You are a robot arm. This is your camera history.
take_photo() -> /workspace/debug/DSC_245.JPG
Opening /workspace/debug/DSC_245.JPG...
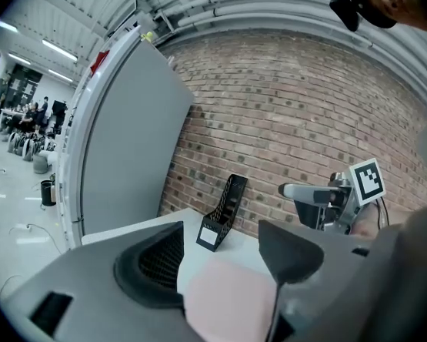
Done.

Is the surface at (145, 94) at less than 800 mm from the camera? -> Yes.
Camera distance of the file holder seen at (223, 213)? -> That's 661 mm.
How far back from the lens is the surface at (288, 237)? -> About 52 mm from the camera.
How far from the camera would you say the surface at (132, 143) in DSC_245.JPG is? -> About 482 mm from the camera.
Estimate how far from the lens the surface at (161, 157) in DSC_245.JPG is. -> Close to 672 mm.
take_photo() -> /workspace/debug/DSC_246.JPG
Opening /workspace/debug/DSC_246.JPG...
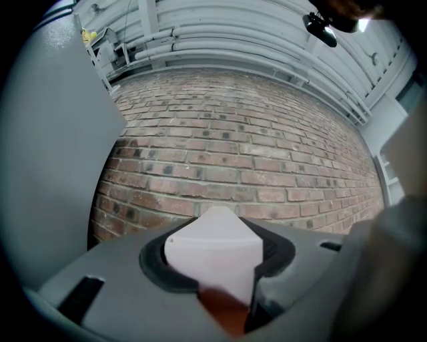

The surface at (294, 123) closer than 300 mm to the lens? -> No.
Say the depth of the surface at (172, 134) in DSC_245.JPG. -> The camera is 693 mm from the surface at (172, 134) in DSC_245.JPG.
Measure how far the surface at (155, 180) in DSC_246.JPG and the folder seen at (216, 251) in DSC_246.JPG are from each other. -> My estimate is 338 mm.
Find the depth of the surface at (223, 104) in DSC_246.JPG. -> I'd estimate 502 mm.
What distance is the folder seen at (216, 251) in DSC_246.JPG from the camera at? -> I'd estimate 54 mm.
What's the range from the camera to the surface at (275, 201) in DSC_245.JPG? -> Roughly 567 mm.
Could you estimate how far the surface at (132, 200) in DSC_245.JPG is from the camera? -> About 564 mm.
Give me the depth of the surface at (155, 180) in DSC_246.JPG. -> I'd estimate 320 mm.
